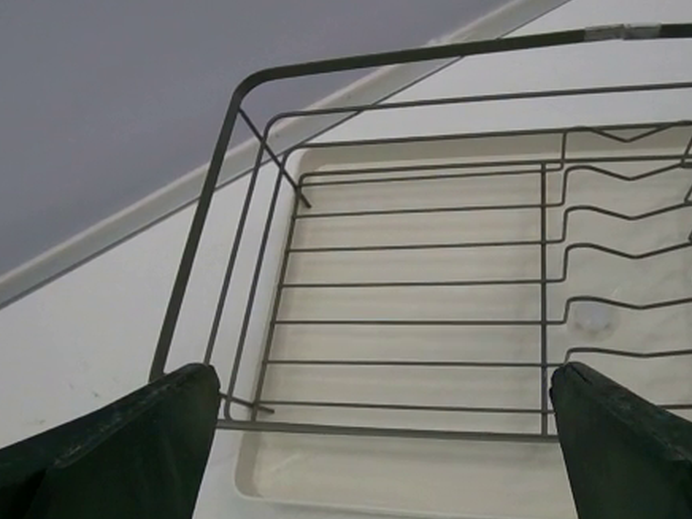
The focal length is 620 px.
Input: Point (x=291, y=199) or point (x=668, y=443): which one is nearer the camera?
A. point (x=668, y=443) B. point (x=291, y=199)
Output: A
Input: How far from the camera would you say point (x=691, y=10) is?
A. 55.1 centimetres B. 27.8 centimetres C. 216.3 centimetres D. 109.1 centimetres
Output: A
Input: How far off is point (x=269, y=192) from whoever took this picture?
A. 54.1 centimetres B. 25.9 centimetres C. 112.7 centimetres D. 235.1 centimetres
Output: A
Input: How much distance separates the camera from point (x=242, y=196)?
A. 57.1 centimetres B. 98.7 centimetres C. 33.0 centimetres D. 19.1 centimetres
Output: A
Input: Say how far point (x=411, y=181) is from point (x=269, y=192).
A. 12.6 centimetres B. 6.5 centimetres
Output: A
